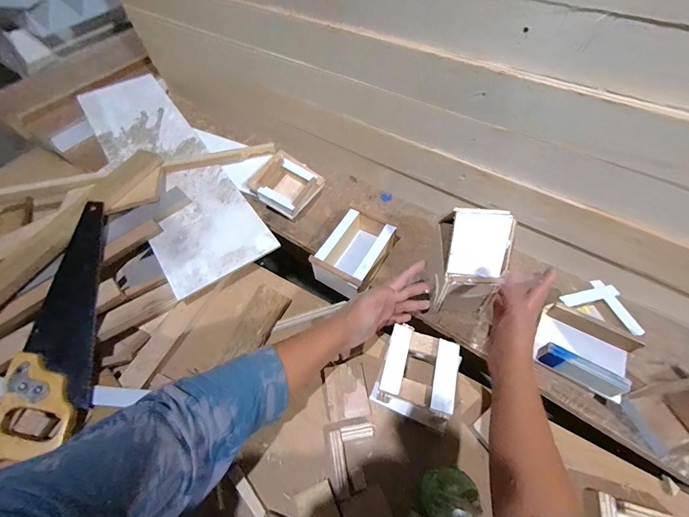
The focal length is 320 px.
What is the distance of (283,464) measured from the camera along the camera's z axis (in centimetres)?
43.6

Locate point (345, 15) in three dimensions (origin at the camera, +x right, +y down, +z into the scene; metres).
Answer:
(0.001, -0.358, 0.473)

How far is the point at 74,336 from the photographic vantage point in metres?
0.50

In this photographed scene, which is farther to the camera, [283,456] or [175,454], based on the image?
[283,456]

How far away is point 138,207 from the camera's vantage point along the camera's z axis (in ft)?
2.04

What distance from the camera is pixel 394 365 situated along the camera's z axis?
422 mm

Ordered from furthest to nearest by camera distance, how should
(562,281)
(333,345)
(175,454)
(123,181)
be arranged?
1. (123,181)
2. (562,281)
3. (333,345)
4. (175,454)

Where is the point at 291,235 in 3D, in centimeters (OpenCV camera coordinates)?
(-10.4, -4.5, 63.3)

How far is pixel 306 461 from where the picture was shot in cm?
43.6

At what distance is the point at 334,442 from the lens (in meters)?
0.44

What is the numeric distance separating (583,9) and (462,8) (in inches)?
4.92

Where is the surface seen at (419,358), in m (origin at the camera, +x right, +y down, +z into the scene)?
(0.115, 0.154, 0.494)

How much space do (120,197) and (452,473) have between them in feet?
2.36

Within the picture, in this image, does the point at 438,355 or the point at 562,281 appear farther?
the point at 562,281

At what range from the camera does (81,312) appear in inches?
20.42

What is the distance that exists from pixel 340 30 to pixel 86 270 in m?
0.57

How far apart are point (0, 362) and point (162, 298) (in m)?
0.22

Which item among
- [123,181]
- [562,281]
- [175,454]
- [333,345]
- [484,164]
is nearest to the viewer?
[175,454]

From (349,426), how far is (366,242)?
12.41 inches

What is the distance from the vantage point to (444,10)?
39.3 cm

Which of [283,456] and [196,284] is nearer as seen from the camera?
[283,456]

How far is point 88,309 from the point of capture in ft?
1.72

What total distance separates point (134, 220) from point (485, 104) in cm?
63.0
